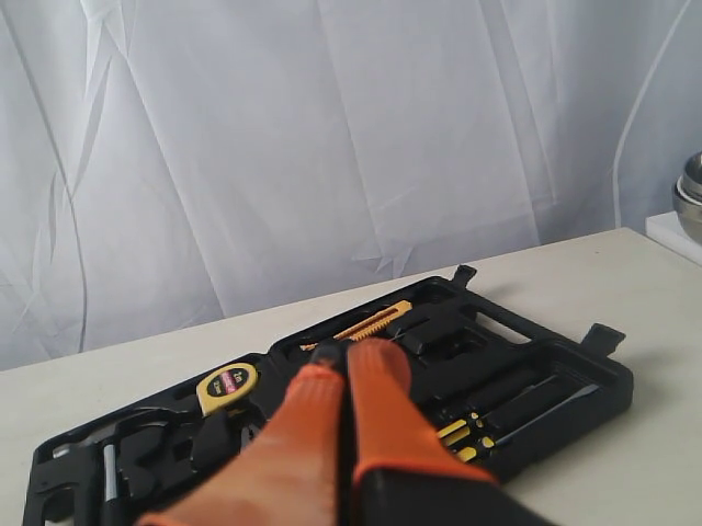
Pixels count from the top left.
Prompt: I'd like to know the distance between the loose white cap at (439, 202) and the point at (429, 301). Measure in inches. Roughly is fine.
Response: Loose white cap not visible

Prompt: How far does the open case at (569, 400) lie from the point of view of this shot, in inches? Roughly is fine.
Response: 16

